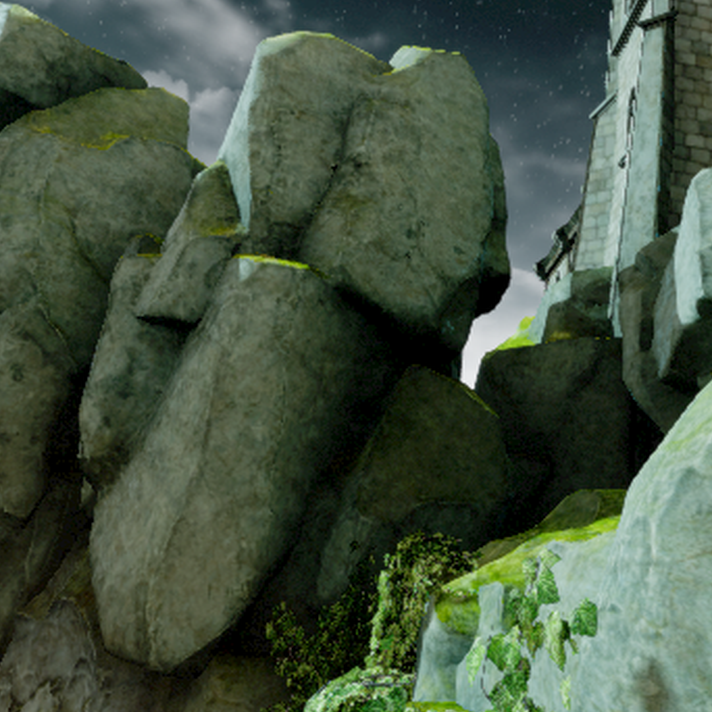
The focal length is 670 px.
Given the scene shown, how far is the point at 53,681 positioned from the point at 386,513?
4.68 meters

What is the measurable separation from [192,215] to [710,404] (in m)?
7.83

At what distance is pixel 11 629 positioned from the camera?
10535 mm

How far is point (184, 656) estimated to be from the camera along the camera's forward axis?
8594mm

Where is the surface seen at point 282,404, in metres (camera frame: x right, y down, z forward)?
(-0.82, 0.52, 8.54)

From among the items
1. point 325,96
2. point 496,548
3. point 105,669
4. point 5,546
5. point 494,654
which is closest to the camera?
point 494,654

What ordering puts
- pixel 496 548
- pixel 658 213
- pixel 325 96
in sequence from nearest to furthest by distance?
pixel 496 548, pixel 325 96, pixel 658 213

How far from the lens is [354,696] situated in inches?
184

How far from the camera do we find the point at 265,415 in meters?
8.52

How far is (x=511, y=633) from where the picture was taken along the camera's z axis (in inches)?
121

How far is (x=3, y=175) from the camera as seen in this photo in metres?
10.5

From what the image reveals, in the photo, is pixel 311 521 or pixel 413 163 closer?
pixel 311 521

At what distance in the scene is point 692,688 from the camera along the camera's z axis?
2579 millimetres

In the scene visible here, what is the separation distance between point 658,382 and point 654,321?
916 millimetres

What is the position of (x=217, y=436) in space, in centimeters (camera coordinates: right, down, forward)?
(-154, 86, 852)

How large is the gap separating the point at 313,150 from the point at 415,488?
4964 millimetres

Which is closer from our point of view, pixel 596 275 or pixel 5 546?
pixel 5 546

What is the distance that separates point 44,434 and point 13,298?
6.30 feet

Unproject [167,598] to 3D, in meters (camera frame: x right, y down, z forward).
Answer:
(-2.01, 2.63, 8.58)

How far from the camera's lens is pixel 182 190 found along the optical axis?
12079mm

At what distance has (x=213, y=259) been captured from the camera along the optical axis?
9.13m

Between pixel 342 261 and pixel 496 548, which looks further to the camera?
pixel 342 261

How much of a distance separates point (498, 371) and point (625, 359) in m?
2.76
